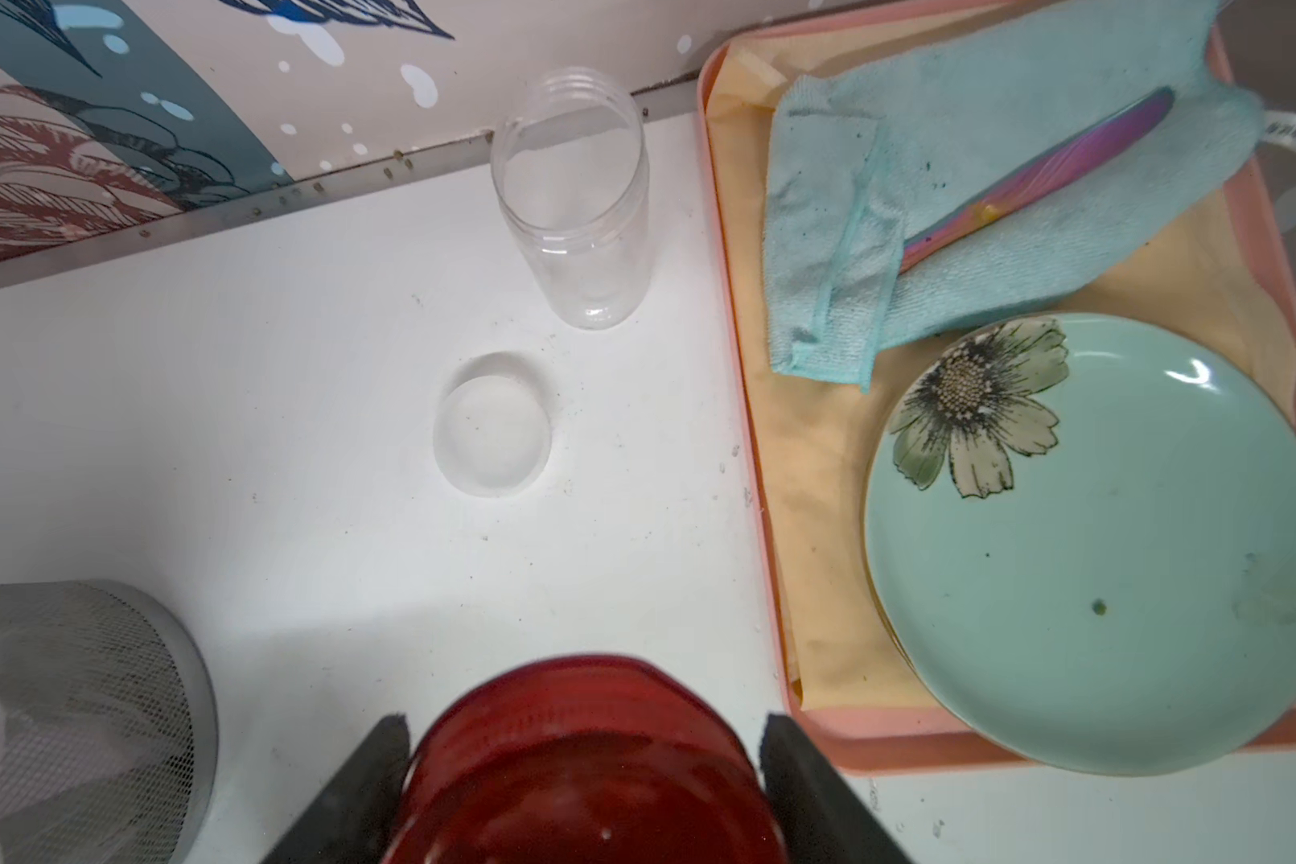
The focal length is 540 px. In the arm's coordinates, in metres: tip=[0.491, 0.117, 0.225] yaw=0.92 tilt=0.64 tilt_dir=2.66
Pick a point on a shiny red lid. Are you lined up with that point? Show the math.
Shiny red lid: pixel (583, 834)
Where the gripper would land if lowered straight down: (584, 743)
Gap right in the picture ≈ 0.003 m
Gap up in the picture ≈ -0.002 m
Picture right, in the arm's axes = (cos(yaw), sin(yaw)) = (cos(0.92), sin(0.92)) = (0.606, 0.796)
Picture up, in the arm's axes = (-sin(yaw), cos(yaw)) = (-0.796, 0.606)
Move = gap right × picture right + gap up × picture up = 0.003 × (0.606, 0.796) + (-0.002) × (-0.796, 0.606) = (0.003, 0.001) m
Target = tip + move = (0.491, 0.117) + (0.003, 0.001) = (0.494, 0.118) m
Distance to move = √(0.003² + 0.001²) = 0.003 m
Lined up (within 0.02 m)? 0.003 < 0.02, so yes
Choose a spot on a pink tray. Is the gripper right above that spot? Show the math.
Pink tray: pixel (742, 425)
Where the gripper would land if lowered straight down: (584, 743)
Gap right in the picture ≈ 0.061 m
Gap up in the picture ≈ 0.089 m
Picture right, in the arm's axes = (cos(yaw), sin(yaw)) = (cos(0.92), sin(0.92)) = (0.606, 0.796)
Picture up, in the arm's axes = (-sin(yaw), cos(yaw)) = (-0.796, 0.606)
Move = gap right × picture right + gap up × picture up = 0.061 × (0.606, 0.796) + 0.089 × (-0.796, 0.606) = (-0.034, 0.102) m
Target = tip + move = (0.491, 0.117) + (-0.034, 0.102) = (0.457, 0.219) m
Distance to move = √((-0.034)² + 0.102²) = 0.108 m
Lined up (within 0.02 m)? 0.108 ≥ 0.02, so no
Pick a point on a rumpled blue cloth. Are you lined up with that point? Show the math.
Rumpled blue cloth: pixel (976, 175)
Where the gripper would land if lowered straight down: (584, 743)
Gap right in the picture ≈ 0.190 m
Gap up in the picture ≈ 0.215 m
Picture right, in the arm's axes = (cos(yaw), sin(yaw)) = (cos(0.92), sin(0.92)) = (0.606, 0.796)
Picture up, in the arm's axes = (-sin(yaw), cos(yaw)) = (-0.796, 0.606)
Move = gap right × picture right + gap up × picture up = 0.190 × (0.606, 0.796) + 0.215 × (-0.796, 0.606) = (-0.056, 0.282) m
Target = tip + move = (0.491, 0.117) + (-0.056, 0.282) = (0.435, 0.399) m
Distance to move = √((-0.056)² + 0.282²) = 0.288 m
Lined up (within 0.02 m)? 0.288 ≥ 0.02, so no
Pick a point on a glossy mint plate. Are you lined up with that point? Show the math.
Glossy mint plate: pixel (1102, 541)
Where the gripper would land if lowered straight down: (584, 743)
Gap right in the picture ≈ 0.230 m
Gap up in the picture ≈ 0.033 m
Picture right, in the arm's axes = (cos(yaw), sin(yaw)) = (cos(0.92), sin(0.92)) = (0.606, 0.796)
Picture up, in the arm's axes = (-sin(yaw), cos(yaw)) = (-0.796, 0.606)
Move = gap right × picture right + gap up × picture up = 0.230 × (0.606, 0.796) + 0.033 × (-0.796, 0.606) = (0.113, 0.203) m
Target = tip + move = (0.491, 0.117) + (0.113, 0.203) = (0.604, 0.320) m
Distance to move = √(0.113² + 0.203²) = 0.232 m
Lined up (within 0.02 m)? 0.232 ≥ 0.02, so no
